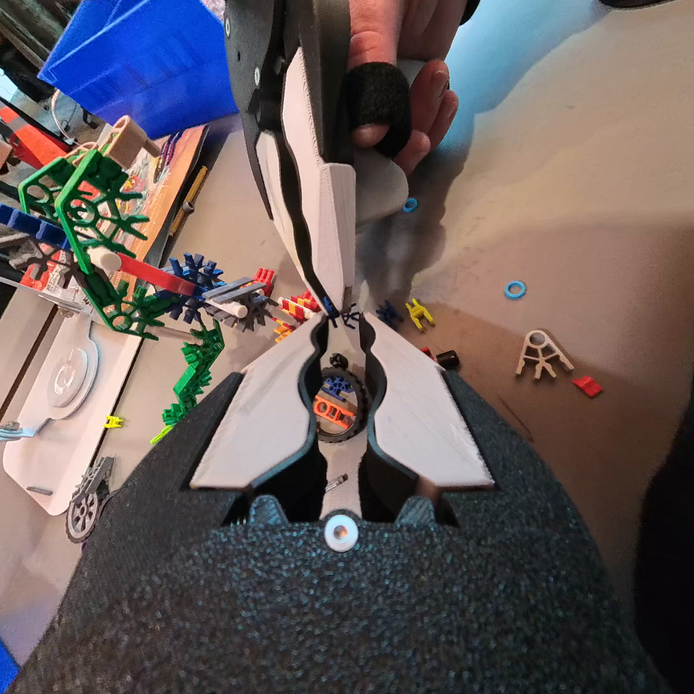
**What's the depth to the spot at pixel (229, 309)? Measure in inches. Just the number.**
5.5

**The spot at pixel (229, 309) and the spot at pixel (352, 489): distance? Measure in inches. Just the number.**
4.5

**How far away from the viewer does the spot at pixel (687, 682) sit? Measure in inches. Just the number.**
3.6

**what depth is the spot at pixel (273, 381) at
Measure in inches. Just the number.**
3.6

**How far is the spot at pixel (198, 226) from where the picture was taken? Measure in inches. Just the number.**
11.8

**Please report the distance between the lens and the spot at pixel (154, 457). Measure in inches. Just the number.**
2.7

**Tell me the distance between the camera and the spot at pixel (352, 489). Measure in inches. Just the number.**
6.3

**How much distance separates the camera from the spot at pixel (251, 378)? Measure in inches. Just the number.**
3.6

